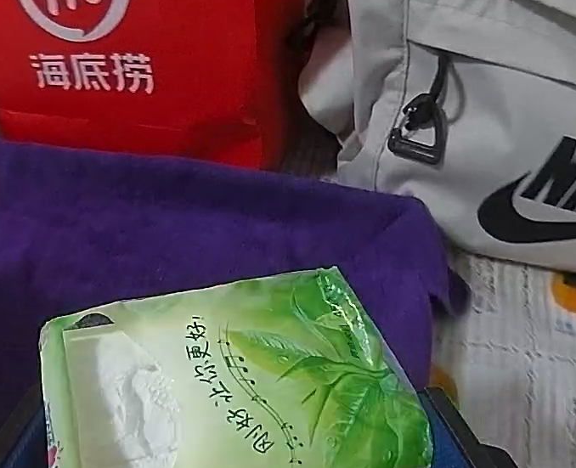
When you look at this picture and think about how far things are from the camera, which would you say is nearer, the spot at <419, 371> or the spot at <332, 143>? Return JSON.

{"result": "spot at <419, 371>"}

Am I right that the spot at <150, 436> is closer to the camera than the spot at <279, 33>, or not? Return JSON.

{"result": true}

Distance of the spot at <398, 448> from the lens? In metres, please. Roughly is fine. Return JSON.

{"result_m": 0.10}

